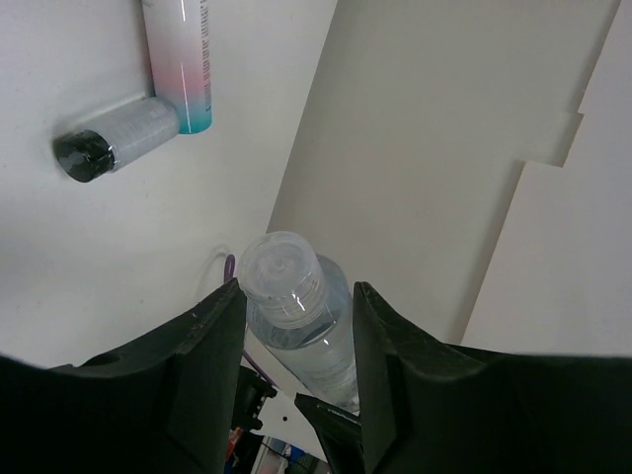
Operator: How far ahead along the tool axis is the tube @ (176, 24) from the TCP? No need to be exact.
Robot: about 20 cm
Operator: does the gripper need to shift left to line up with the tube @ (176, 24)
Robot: yep
